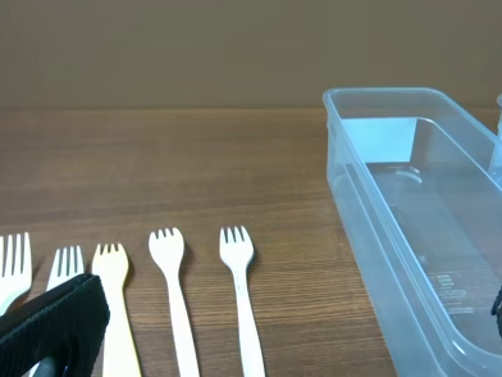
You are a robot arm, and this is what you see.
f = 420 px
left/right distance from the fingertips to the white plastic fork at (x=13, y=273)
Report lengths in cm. For the white plastic fork at (x=13, y=273): 23 centimeters left.
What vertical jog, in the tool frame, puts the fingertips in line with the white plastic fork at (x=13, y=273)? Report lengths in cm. The up/down offset of the white plastic fork at (x=13, y=273) from the tool axis, in the gripper's frame, is 16 centimeters down.
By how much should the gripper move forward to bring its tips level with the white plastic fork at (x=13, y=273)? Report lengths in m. Roughly 0.18 meters.
